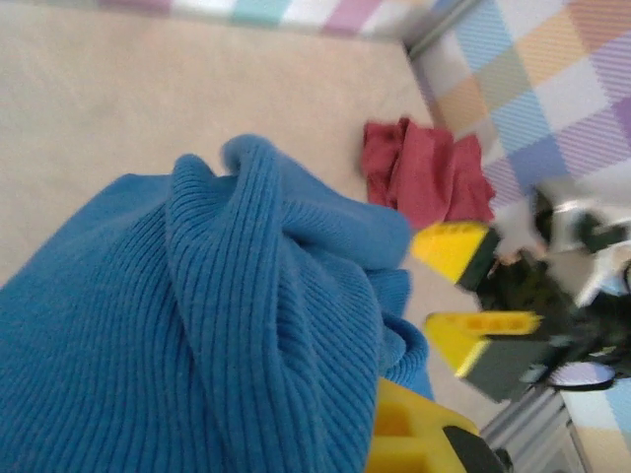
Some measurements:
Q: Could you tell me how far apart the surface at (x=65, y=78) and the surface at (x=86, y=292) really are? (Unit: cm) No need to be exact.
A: 45 centimeters
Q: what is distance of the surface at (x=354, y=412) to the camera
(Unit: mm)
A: 64 millimeters
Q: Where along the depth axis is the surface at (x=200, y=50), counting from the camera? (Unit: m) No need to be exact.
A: 0.52 meters
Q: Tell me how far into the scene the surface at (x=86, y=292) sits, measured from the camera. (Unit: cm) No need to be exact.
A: 7 centimeters
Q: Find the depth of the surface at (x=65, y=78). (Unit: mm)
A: 419 millimeters
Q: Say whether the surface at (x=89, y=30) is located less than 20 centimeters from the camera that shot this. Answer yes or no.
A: no
